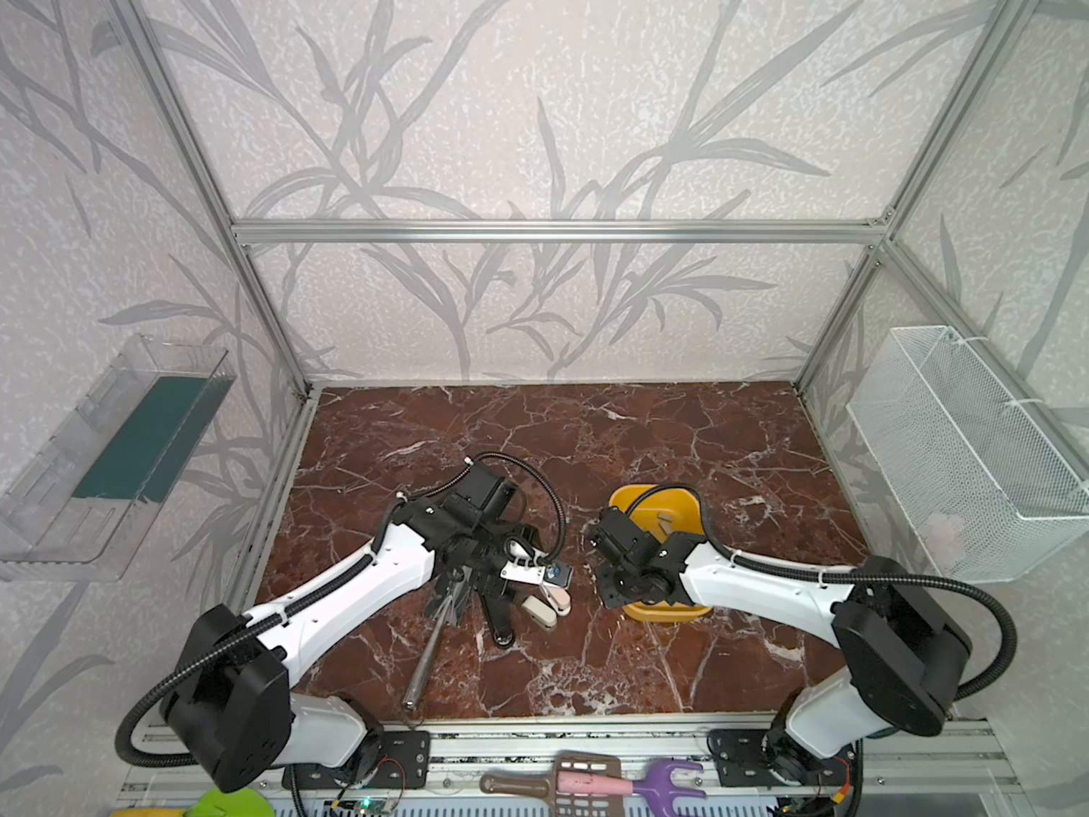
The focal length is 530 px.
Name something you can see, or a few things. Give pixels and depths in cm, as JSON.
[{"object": "pink handle tool", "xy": [565, 781], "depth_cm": 70.7}, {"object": "purple plastic fork tool", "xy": [662, 790], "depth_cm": 71.4}, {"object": "small circuit board", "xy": [350, 811], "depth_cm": 74.1}]
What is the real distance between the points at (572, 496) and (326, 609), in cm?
63.5
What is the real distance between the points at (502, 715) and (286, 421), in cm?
81.1
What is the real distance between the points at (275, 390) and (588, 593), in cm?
80.9
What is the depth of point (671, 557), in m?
0.650
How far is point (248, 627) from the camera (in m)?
0.439
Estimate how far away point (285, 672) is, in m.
0.413
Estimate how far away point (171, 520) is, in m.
0.841
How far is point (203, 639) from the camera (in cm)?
43.0
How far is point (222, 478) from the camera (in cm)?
97.4
